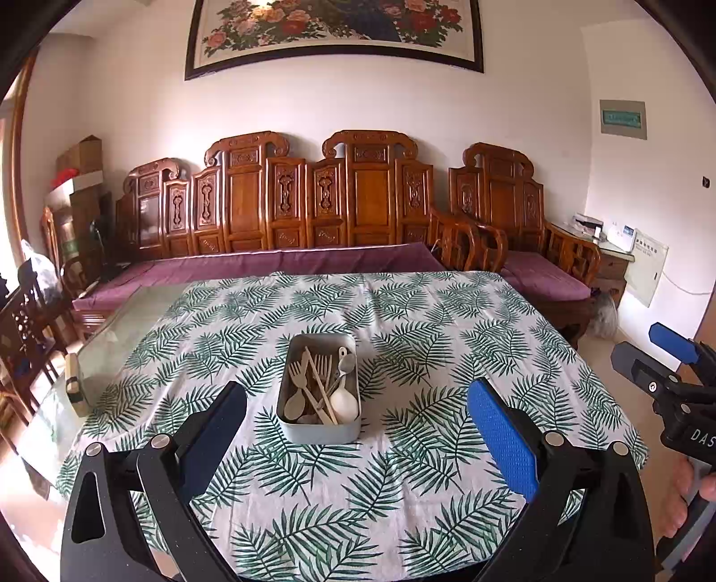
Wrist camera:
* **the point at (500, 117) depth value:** 1260 mm
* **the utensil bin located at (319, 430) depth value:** 346 mm
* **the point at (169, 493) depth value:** 46 mm
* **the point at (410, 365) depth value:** 523 mm
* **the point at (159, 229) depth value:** 1369 mm
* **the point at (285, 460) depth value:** 343 mm
